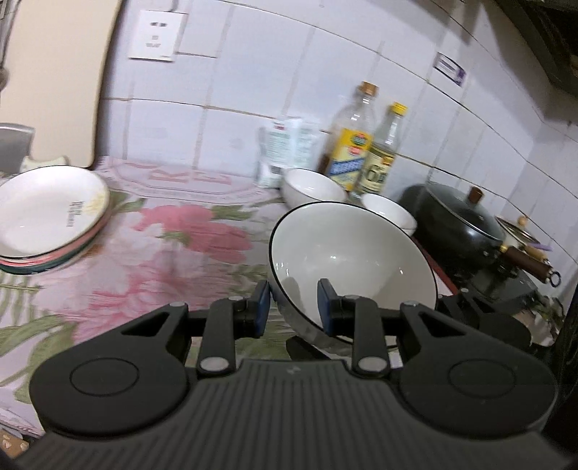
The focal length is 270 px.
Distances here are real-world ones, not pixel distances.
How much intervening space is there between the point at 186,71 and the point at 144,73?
82 millimetres

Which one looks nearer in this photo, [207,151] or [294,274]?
[294,274]

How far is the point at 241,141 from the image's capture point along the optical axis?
0.521 meters

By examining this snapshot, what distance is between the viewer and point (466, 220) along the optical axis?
0.484m

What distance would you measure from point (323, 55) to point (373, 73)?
0.399ft

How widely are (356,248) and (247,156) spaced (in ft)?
1.276

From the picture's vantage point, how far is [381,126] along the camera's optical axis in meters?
0.560

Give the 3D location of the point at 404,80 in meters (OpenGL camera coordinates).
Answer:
(0.259, 0.331, -0.520)

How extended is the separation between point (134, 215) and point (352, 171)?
42.8 centimetres

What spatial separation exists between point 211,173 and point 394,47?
1.588ft

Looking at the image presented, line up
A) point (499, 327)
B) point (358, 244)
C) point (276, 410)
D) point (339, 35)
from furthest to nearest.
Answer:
point (339, 35), point (358, 244), point (499, 327), point (276, 410)

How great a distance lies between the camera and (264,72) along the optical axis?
17.67 inches

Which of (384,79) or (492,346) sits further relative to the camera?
(384,79)

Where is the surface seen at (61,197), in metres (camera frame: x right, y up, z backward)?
(-0.330, 0.038, -0.281)

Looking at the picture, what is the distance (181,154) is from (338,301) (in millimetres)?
489

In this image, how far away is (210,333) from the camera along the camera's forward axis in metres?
0.076

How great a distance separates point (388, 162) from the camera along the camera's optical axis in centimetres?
56.7

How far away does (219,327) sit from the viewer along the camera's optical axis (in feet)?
0.259

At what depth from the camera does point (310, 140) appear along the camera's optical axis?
532 millimetres

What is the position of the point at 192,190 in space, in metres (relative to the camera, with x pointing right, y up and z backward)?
(-0.176, 0.060, -0.454)

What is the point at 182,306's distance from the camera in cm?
9.0

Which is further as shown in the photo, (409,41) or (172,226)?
(409,41)

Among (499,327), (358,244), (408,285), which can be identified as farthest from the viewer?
(358,244)
